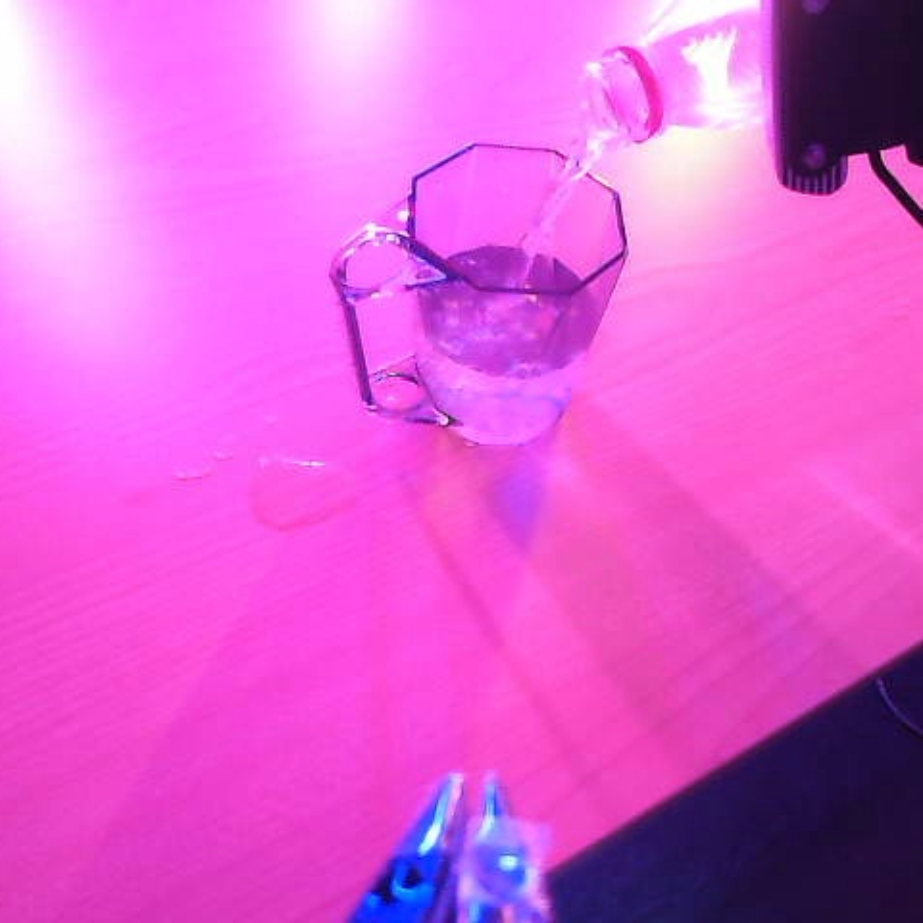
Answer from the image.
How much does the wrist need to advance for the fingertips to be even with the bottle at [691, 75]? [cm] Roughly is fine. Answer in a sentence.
Looking down the gripper's axis, the fingertips are behind the bottle at [691, 75] by 26 cm.
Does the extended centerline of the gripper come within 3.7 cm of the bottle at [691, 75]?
Nope.
